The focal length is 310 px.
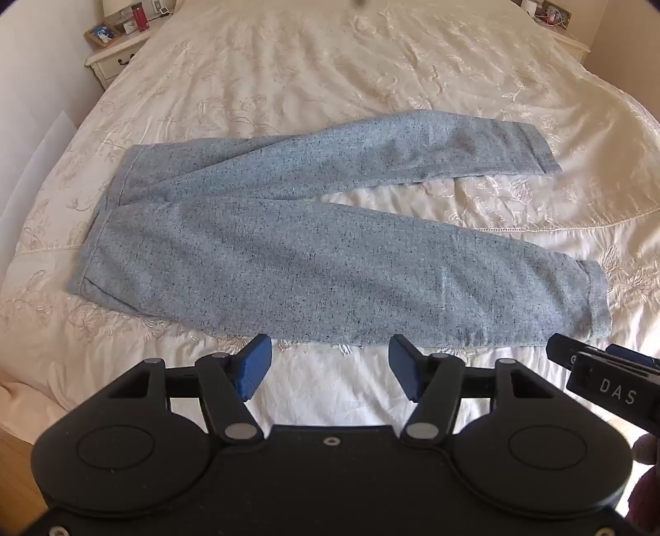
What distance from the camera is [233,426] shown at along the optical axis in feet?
0.200

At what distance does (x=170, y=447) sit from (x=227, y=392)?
27 millimetres

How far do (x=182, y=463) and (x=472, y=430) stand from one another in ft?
0.202

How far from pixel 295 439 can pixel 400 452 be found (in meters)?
0.022

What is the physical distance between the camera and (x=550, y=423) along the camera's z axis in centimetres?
5.2

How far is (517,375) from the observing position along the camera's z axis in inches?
3.19

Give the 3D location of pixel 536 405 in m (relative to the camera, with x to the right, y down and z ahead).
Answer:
(0.053, 0.035, 0.060)

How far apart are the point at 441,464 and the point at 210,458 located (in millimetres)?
46

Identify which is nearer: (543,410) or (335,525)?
(335,525)

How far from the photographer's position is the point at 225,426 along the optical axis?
0.060 meters

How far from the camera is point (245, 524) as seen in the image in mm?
35

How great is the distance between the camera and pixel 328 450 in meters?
0.055

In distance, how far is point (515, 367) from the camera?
0.275ft

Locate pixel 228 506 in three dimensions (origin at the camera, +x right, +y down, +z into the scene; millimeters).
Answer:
(-17, 40, 38)

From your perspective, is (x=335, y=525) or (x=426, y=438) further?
(x=426, y=438)

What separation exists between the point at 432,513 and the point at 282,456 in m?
0.031

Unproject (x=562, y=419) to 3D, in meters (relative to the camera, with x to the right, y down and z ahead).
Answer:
(0.057, 0.037, 0.052)

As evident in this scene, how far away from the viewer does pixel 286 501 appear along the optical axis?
0.134 ft

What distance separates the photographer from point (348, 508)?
40mm
